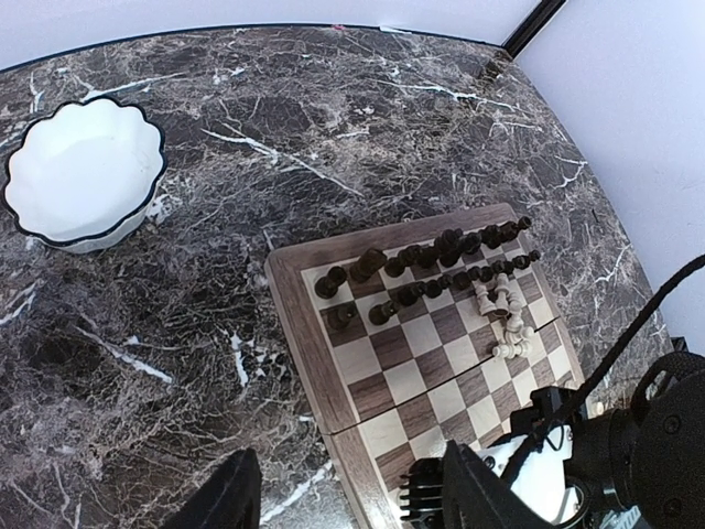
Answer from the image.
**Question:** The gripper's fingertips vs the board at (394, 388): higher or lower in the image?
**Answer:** In the image, the gripper's fingertips appear lower than the board at (394, 388).

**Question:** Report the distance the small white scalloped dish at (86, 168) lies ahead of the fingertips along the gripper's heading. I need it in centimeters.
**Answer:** Something like 21.6 cm.

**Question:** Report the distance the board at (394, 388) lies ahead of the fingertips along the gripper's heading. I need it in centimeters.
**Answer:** Something like 15.3 cm.

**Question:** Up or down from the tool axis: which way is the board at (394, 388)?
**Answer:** For pointing at the board at (394, 388), the required vertical shift in the gripper frame is down.

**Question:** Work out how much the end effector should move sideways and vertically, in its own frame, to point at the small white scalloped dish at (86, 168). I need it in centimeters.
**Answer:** Move the gripper 22.6 cm left and 5.6 cm up.

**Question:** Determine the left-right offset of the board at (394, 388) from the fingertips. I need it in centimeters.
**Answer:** Maybe 3.6 cm right.

